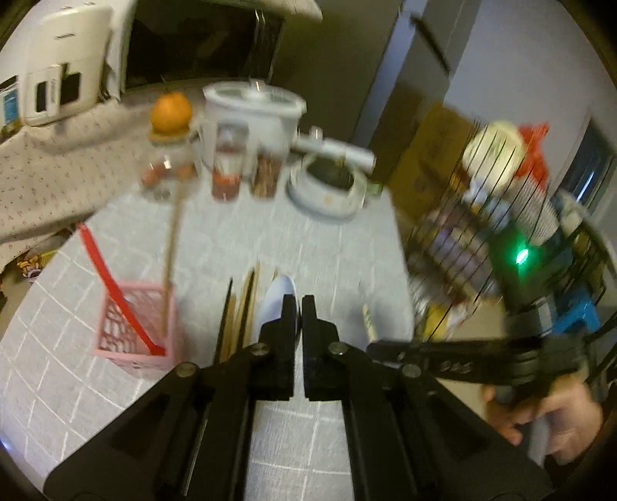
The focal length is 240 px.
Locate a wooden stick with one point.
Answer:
(172, 231)

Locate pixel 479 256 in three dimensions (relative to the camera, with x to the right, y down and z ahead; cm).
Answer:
(40.7, 3.0, 41.6)

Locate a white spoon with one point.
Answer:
(276, 301)

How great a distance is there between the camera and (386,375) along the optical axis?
63 millimetres

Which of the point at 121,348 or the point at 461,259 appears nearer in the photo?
the point at 121,348

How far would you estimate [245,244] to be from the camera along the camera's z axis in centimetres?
38.3

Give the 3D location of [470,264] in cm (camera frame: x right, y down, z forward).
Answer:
(39.5, 4.9, 43.7)

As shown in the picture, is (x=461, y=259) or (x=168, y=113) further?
(x=461, y=259)

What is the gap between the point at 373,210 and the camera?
56.9 centimetres

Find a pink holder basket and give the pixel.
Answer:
(142, 365)

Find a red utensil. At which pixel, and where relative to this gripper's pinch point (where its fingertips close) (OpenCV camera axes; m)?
(112, 285), offset (-0.168, 0.004, 0.033)

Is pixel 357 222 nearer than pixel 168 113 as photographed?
No

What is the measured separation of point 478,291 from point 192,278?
564 millimetres

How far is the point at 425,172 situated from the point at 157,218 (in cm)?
108.7

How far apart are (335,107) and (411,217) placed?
703 mm

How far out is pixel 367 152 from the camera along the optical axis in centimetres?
71.5

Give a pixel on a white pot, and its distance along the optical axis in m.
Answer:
[251, 116], 0.389 m

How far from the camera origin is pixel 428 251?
0.571 metres

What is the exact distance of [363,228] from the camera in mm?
505

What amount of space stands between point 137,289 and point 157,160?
0.891 ft

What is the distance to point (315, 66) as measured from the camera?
66.1 cm

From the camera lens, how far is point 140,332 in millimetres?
184
